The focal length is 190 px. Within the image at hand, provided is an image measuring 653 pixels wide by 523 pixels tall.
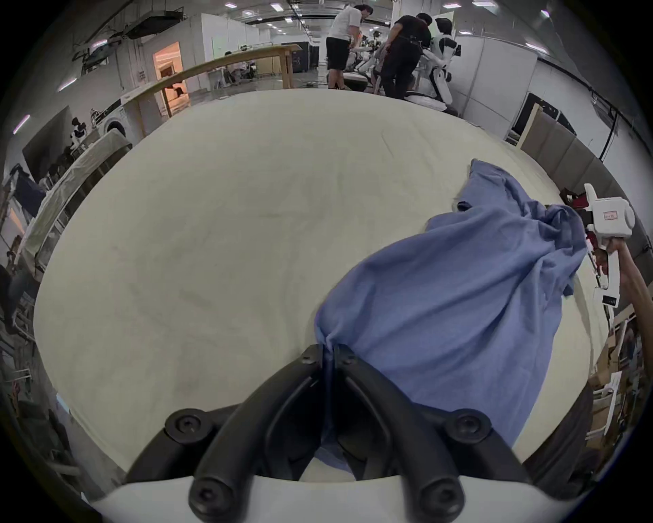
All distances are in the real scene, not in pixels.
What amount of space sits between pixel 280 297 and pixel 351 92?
0.90 meters

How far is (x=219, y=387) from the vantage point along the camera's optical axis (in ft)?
0.34

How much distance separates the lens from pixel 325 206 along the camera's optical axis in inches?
7.55

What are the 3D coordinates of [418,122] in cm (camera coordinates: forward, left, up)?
(41.8, -26.1, 39.7)

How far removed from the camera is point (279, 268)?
15.2 centimetres

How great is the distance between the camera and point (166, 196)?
208 mm

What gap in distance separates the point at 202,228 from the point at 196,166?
165 mm

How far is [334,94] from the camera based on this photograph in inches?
21.93

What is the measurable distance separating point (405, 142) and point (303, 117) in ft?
0.77

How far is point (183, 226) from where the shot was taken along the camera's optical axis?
0.17m

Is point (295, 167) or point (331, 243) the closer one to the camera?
point (331, 243)

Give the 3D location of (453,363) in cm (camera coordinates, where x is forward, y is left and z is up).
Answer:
(12.0, -10.2, -8.2)

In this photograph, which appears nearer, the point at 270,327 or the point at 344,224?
the point at 270,327

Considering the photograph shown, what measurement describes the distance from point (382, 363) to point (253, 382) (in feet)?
0.30

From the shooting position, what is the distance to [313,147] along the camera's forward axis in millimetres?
268

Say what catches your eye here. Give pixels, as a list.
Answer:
- blue shirt (456, 290)

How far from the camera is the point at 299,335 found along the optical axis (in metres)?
0.13

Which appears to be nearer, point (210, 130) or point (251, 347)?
point (251, 347)
